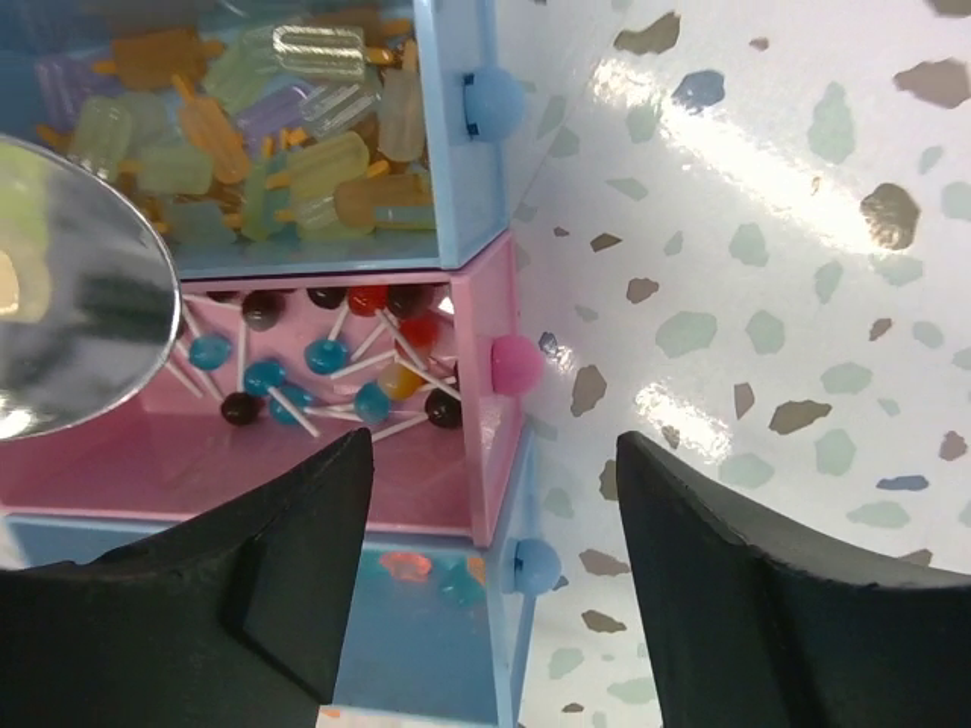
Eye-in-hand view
(1) Is the light blue knob located at x=493, y=94 within 0.029 meters of the gripper's line of approach? (Y/N)
Solution: N
(2) If the end effector travels 0.02 meters straight along where it's pointed, does it stop short of the round pink knob located at x=518, y=357? (Y/N)
Solution: Y
(3) Report the depth value at the light blue knob located at x=493, y=94. A rough figure will do. Tell me briefly.
Solution: About 0.15 meters.
